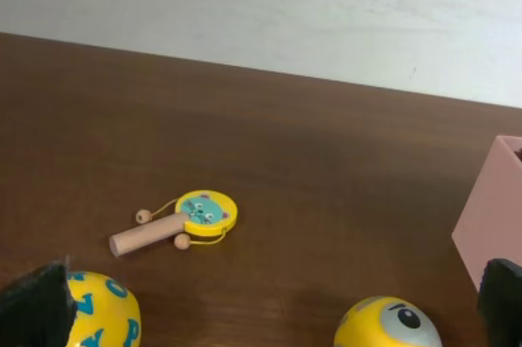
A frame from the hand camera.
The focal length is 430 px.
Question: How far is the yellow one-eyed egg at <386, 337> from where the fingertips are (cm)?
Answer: 15 cm away.

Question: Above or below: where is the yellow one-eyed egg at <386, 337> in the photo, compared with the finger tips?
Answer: In the photo, the yellow one-eyed egg at <386, 337> is below the finger tips.

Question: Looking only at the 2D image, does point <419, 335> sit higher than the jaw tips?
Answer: No.

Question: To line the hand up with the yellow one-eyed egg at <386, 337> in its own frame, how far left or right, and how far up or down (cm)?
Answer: Move the gripper 5 cm right and 12 cm down.

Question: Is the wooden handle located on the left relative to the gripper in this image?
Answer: yes

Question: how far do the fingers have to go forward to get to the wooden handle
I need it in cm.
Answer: Estimated 17 cm.

